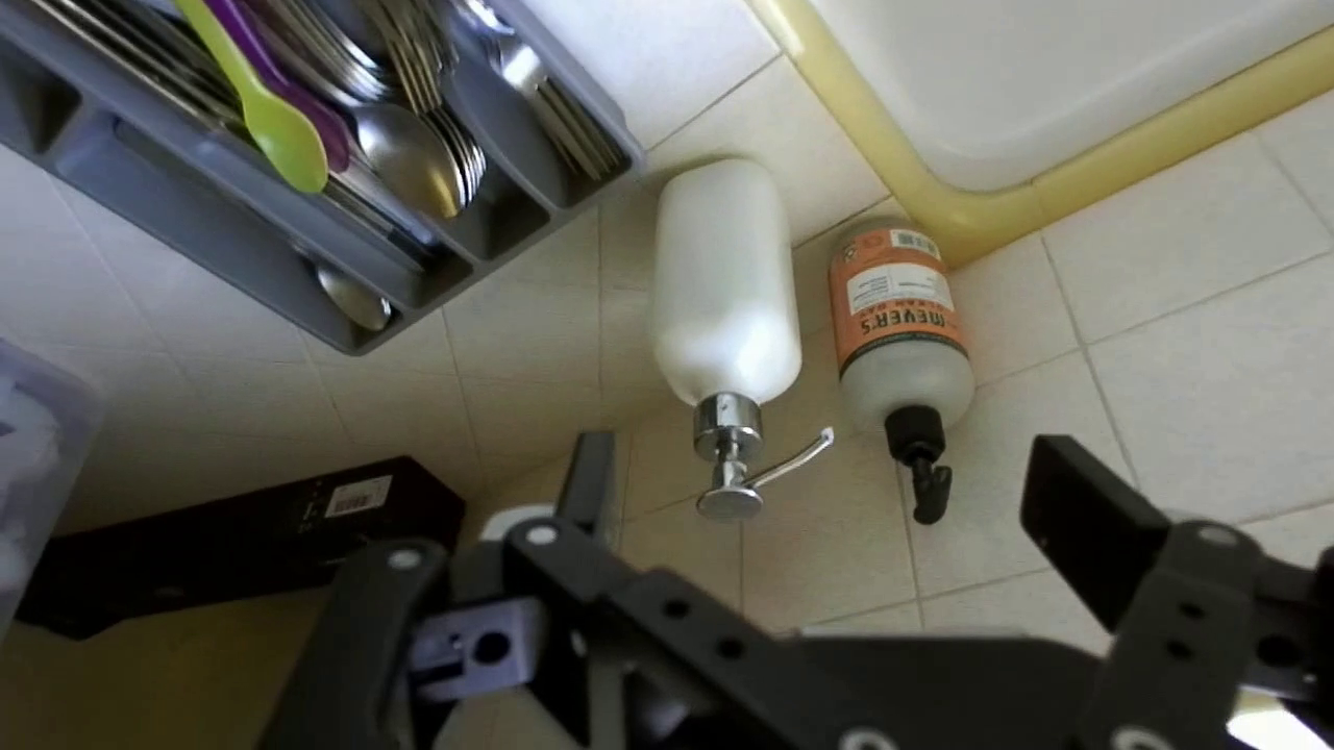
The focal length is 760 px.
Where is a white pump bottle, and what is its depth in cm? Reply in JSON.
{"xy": [723, 277], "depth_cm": 35.3}
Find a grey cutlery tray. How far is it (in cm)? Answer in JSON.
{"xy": [176, 202], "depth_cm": 43.3}
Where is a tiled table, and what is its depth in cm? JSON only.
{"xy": [1229, 313], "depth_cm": 35.0}
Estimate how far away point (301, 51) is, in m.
0.353
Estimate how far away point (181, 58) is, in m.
0.365
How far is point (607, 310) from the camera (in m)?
0.515
